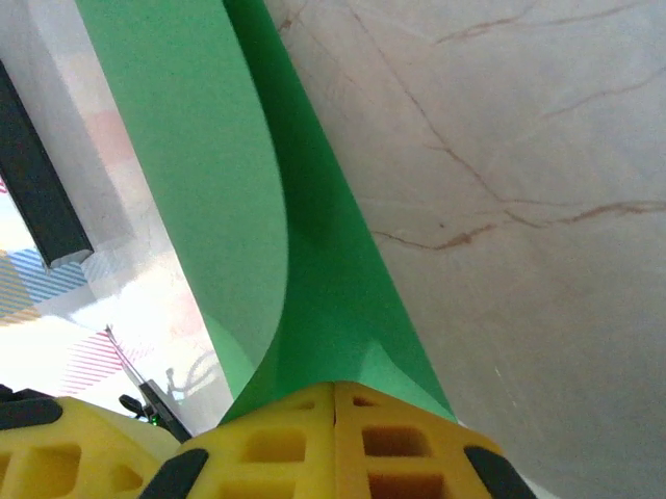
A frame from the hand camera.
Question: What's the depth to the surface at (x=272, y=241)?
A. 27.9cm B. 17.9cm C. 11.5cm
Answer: C

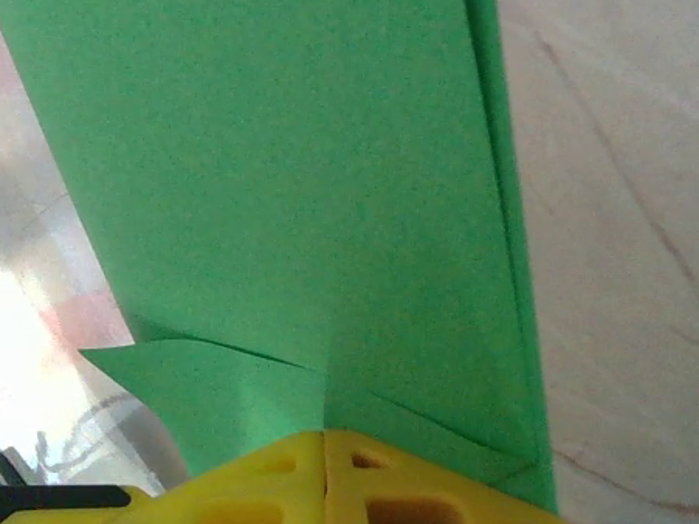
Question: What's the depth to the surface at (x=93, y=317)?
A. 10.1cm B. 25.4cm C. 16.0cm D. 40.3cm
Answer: C

